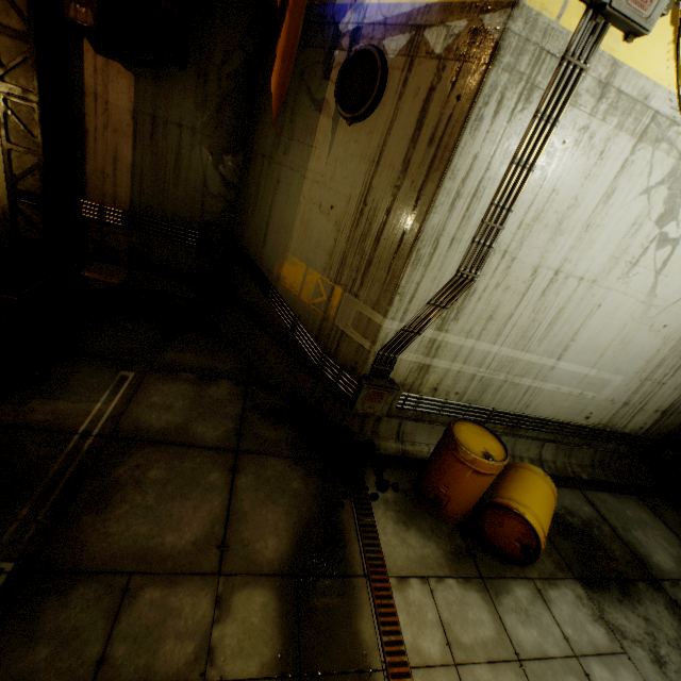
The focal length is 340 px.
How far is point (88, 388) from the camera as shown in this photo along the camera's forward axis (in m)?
4.61

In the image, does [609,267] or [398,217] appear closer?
[398,217]

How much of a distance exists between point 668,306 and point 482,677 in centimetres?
553

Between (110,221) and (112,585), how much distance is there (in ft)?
20.3

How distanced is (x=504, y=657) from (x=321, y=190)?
5958mm

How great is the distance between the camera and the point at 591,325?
5.12m

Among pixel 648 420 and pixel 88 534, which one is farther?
pixel 648 420

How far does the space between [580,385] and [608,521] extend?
89.0 inches

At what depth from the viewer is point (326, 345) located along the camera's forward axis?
214 inches

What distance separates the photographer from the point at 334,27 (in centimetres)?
456

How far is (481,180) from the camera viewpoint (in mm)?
3844

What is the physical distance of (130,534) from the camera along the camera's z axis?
3271mm

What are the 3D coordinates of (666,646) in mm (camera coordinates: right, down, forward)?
(3861, 3622, 4031)

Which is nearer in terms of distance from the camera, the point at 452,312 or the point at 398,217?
the point at 398,217

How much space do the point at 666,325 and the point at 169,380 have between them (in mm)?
7792

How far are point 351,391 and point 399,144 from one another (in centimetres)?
331

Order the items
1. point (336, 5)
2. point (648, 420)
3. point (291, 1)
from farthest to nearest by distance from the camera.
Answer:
point (648, 420)
point (336, 5)
point (291, 1)

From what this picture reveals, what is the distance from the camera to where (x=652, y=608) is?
4438 millimetres

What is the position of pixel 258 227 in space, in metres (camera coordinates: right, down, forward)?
(-1.53, -2.10, 6.31)

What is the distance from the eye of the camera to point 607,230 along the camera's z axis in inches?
172

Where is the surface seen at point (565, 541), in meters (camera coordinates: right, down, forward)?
(3.28, 2.92, 4.96)

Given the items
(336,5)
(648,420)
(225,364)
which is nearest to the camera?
(336,5)

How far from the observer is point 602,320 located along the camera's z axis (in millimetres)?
5117
